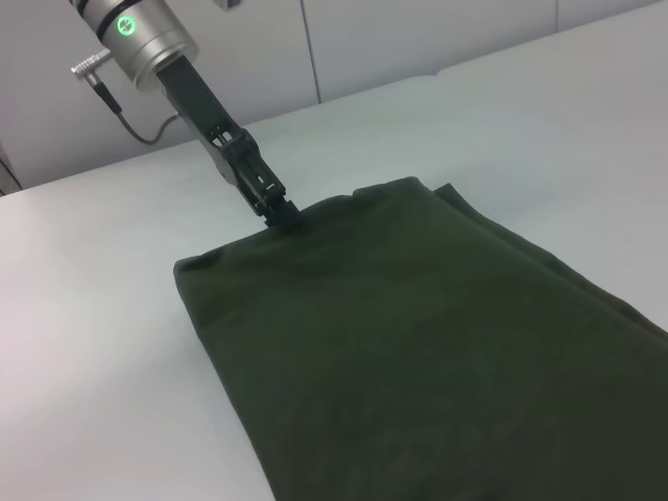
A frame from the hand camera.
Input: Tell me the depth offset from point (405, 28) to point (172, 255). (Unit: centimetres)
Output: -30
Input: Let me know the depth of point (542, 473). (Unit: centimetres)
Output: 30
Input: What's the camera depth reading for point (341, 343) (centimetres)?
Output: 41
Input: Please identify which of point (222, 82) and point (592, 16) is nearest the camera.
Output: point (222, 82)
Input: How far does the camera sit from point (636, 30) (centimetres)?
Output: 88
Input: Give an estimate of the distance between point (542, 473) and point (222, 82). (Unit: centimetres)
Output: 63
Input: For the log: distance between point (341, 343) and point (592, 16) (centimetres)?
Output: 79
